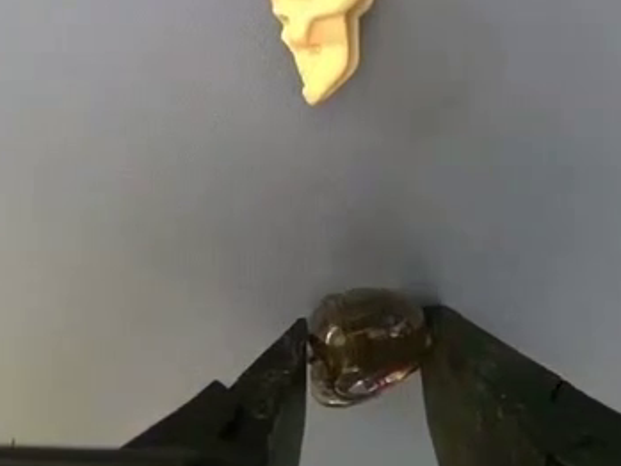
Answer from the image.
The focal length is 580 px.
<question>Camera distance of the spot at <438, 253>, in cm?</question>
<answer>10.0</answer>
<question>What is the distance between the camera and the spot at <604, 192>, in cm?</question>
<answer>9.3</answer>
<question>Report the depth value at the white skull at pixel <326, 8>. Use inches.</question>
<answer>3.1</answer>
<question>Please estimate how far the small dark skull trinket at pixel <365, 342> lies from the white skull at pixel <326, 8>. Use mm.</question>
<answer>51</answer>
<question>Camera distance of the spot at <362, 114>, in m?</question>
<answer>0.094</answer>
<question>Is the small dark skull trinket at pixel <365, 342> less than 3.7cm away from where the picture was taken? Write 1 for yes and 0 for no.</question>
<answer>0</answer>
